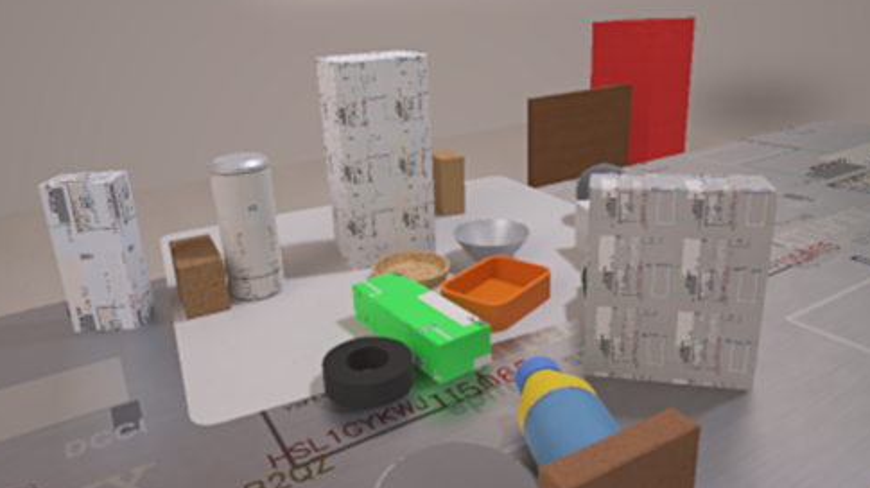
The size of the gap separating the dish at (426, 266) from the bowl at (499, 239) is 0.020 m.
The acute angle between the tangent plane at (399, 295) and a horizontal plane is 0 degrees.
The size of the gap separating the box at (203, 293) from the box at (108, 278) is 0.024 m.
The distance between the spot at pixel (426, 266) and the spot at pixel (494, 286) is 0.084 m.
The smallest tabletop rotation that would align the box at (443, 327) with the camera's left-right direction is 55 degrees.
